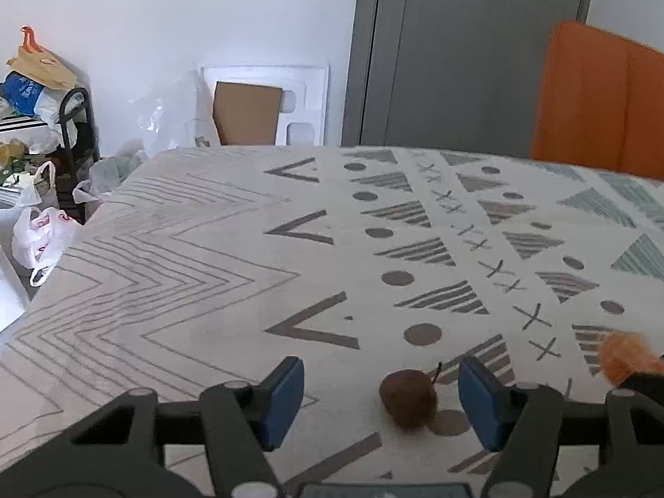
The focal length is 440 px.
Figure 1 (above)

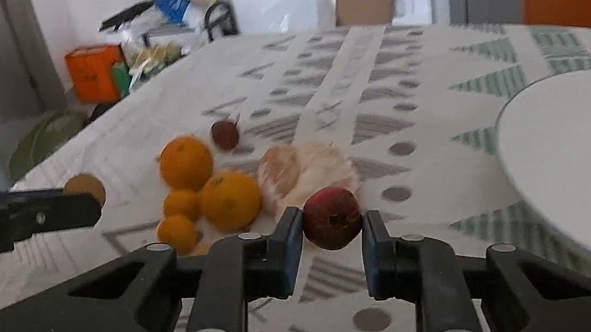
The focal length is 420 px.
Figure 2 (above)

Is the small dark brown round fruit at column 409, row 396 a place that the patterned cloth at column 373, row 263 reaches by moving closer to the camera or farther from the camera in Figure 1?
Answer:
closer
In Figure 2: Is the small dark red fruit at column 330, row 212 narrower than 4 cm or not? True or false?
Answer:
True
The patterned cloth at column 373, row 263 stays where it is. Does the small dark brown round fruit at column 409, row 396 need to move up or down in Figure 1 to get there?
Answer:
up
